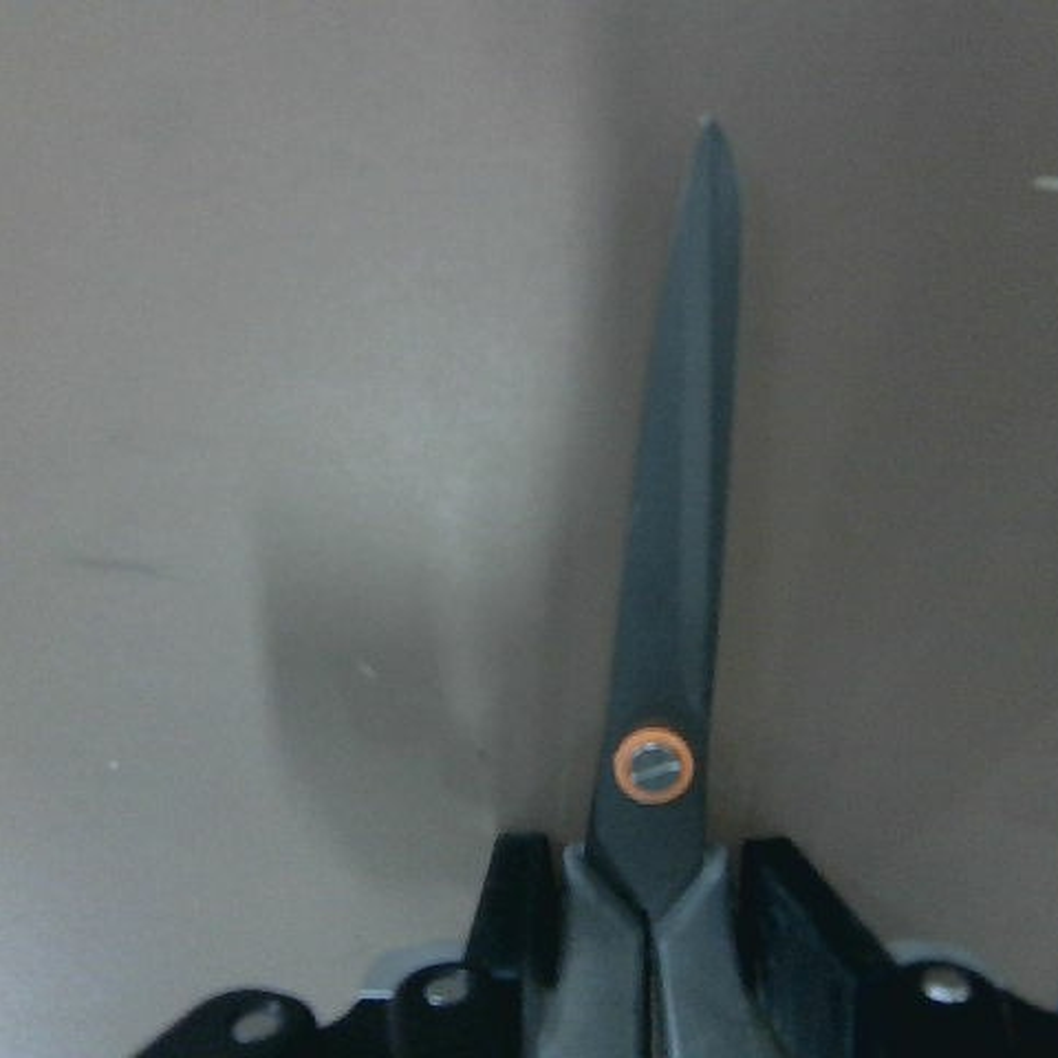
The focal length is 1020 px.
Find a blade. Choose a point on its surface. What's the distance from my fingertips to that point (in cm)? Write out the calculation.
Where the fingertips would meet: pixel (646, 898), depth ≈ 16.0 cm
Blade: pixel (646, 847), depth ≈ 14.0 cm
Ahead = object depth - fingertip depth = 14.0 - 16.0 = -2.0 cm
Right of the fingertips ≈ -0.2 cm
Down from the fingertips ≈ -1.5 cm
Total distance = √(ahead² + right² + down²) = √((-2.0)² + (-0.2)² + (-1.5)²) = 2.5 cm
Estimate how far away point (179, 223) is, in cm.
12.9
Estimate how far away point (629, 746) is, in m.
0.138
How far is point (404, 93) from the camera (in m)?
0.124
